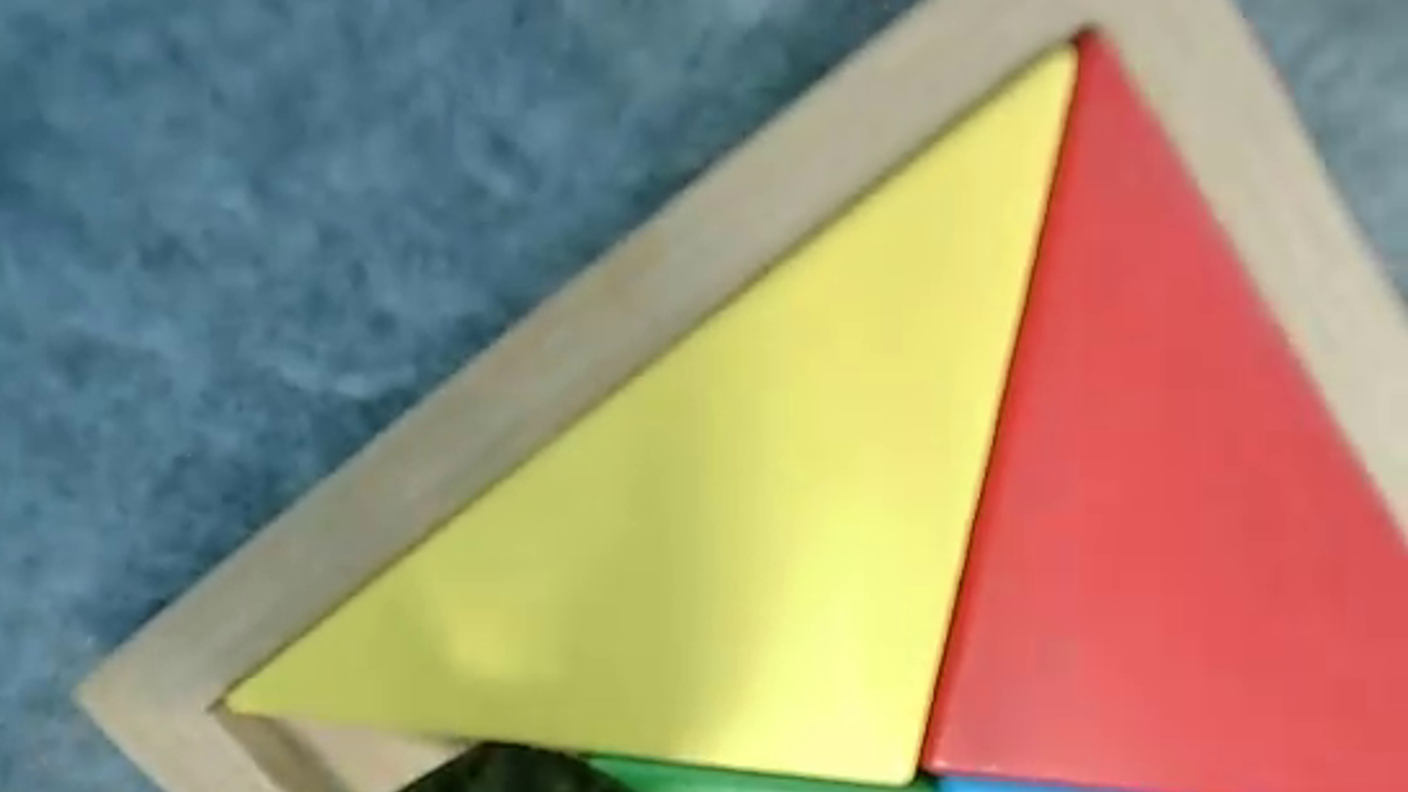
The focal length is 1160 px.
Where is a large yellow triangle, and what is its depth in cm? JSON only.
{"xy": [713, 579], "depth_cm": 11.1}
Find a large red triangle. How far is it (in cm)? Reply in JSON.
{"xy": [1182, 612], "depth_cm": 11.2}
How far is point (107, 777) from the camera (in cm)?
12.9
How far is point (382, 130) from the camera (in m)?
0.108
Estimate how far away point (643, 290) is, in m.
0.102
